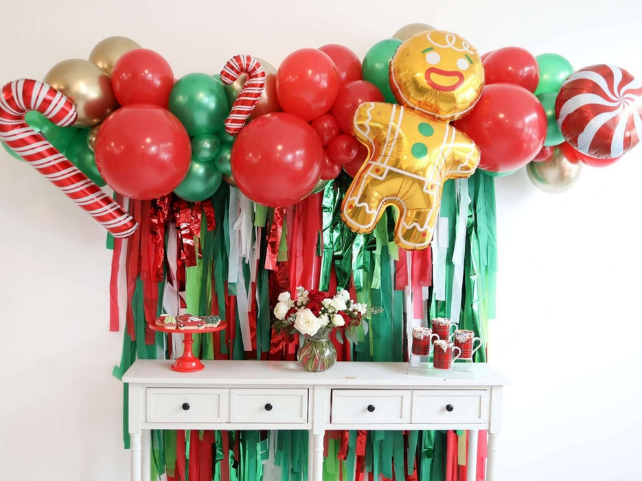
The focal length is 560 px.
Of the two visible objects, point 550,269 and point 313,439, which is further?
point 550,269

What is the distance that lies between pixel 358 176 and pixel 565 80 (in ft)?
2.97

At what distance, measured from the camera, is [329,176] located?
6.90ft

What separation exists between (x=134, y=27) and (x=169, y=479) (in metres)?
1.90

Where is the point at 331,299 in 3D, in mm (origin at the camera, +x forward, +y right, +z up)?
(2165, 42, -227)

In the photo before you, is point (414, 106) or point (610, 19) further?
point (610, 19)

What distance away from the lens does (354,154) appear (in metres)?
2.04

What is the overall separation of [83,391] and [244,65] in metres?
1.52

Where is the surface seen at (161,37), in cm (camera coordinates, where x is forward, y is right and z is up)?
(233, -66, 84)

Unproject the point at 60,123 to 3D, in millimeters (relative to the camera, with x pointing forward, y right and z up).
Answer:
(1816, -846, 379)

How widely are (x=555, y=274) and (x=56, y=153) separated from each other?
2.12 m

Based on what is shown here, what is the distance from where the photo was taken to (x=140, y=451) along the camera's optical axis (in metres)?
2.06

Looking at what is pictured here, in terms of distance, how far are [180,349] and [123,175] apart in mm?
891

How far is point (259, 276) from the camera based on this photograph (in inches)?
93.3

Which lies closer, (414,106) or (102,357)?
(414,106)

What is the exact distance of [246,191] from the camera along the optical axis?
6.25 ft

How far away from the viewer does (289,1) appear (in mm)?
2385

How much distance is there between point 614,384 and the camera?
2642 mm

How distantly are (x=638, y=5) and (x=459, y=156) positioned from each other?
137cm

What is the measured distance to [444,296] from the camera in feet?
8.01

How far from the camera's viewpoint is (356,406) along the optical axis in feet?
7.02
